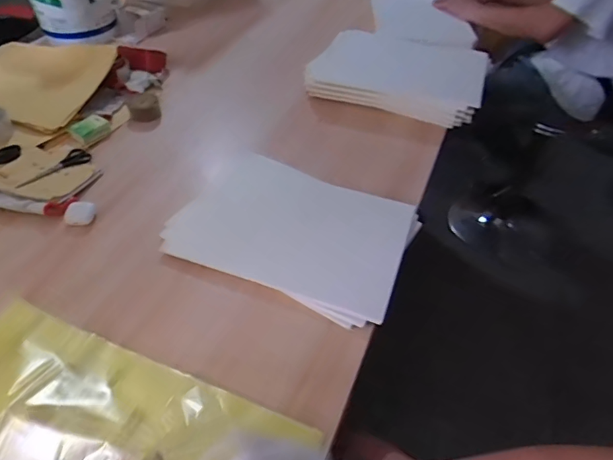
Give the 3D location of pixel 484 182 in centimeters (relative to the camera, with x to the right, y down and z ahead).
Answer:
(73.6, -19.9, 196.5)

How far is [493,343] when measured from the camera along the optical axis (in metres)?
1.758

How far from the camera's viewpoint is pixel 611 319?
164.0cm

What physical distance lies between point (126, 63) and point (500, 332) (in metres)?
1.543

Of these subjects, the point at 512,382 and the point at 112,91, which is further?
the point at 512,382

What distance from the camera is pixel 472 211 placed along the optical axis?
2010mm

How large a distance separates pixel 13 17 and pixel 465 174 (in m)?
2.080

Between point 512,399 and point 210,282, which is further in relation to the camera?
point 512,399

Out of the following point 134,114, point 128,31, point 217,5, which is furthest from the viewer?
point 217,5

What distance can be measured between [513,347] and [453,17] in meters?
1.170

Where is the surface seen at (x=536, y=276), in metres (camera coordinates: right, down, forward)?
(0.816, 0.166, 1.701)

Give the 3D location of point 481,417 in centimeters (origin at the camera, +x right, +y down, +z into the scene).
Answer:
(63.4, 68.6, 172.6)

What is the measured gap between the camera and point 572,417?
1673mm

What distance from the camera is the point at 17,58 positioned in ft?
3.610

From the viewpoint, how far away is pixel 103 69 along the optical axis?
3.445 feet

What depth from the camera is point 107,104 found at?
1.036m

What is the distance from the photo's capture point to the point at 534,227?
173.8 cm

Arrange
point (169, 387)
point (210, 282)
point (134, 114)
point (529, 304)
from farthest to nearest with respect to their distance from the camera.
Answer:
point (529, 304) > point (134, 114) > point (210, 282) > point (169, 387)

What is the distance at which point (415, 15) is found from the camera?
1.339 meters

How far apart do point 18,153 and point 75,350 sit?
511 millimetres

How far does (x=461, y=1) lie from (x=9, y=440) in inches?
53.48

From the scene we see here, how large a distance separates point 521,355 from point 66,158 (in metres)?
1.639

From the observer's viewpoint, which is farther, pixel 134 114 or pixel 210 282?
pixel 134 114
